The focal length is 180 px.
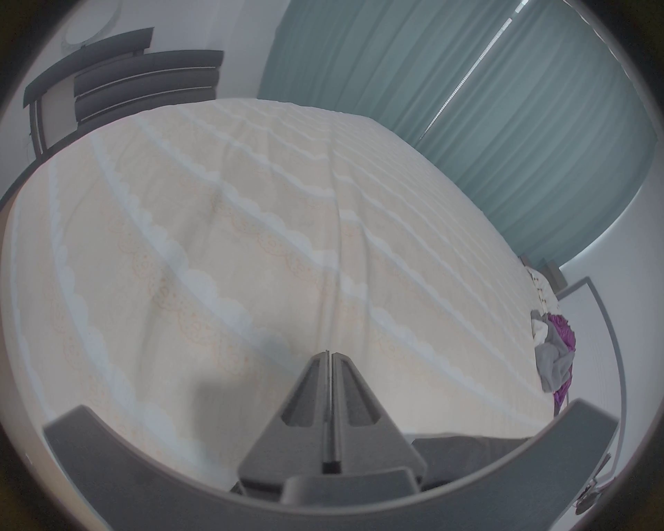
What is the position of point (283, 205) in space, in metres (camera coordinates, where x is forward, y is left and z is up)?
(0.166, 0.046, 0.058)

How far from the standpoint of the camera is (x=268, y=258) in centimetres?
13.0

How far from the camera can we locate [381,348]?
0.131m

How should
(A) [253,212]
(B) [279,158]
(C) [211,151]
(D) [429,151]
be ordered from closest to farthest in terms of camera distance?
1. (A) [253,212]
2. (C) [211,151]
3. (B) [279,158]
4. (D) [429,151]

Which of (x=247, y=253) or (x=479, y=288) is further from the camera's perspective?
(x=479, y=288)

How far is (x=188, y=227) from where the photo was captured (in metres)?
0.112

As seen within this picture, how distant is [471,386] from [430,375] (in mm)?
81

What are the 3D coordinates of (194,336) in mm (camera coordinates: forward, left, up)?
(83, 78, -41)

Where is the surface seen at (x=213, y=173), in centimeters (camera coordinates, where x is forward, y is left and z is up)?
(15.2, 12.1, 9.5)

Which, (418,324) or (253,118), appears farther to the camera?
(253,118)

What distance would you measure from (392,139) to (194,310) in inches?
37.86

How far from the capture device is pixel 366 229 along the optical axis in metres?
0.201

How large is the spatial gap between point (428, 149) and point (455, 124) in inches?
10.64

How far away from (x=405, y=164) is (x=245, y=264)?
0.565m

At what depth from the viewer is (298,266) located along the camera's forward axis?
137 millimetres

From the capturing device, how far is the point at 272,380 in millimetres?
91

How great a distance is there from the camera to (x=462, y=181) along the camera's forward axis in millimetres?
1055

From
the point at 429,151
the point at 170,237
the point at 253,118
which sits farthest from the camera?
the point at 429,151

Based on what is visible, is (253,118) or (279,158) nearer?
(279,158)

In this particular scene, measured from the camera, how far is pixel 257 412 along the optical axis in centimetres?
7.7

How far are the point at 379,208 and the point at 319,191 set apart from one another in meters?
0.091

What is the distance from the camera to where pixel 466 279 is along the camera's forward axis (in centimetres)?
26.3

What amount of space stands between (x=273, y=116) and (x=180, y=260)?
36.9 cm
